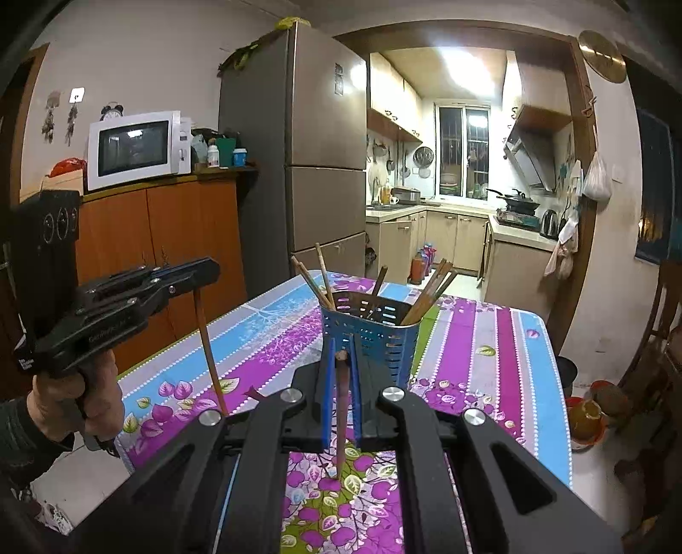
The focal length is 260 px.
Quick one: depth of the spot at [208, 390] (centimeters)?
38.0 cm from the camera.
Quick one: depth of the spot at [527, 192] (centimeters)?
236.9 cm from the camera.
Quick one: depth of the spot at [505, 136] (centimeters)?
203.9 cm from the camera.
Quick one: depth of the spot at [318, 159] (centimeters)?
102.4 cm from the camera.
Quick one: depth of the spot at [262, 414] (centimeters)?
6.6 cm from the camera.
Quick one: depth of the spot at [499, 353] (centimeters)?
46.1 cm from the camera.
